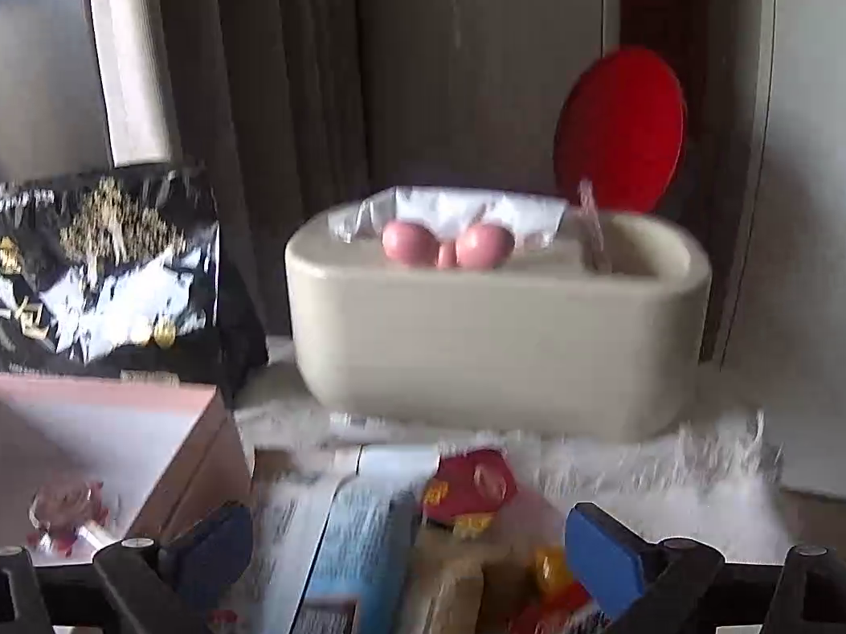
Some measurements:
Is the beige bin at (496,341) wider than 200 mm across? Return JSON. -> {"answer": false}
Say right or left: which way should the white cloth at (681,469) move to be centred horizontally in this photo? Return JSON. -> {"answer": "left"}
Direction check: does moving the white cloth at (681,469) to the beige bin at (496,341) mean going left or right in the image? Return JSON. -> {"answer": "left"}
Picture-wise, does getting the white cloth at (681,469) to the beige bin at (496,341) require moving it down or up? Return JSON. -> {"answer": "up"}
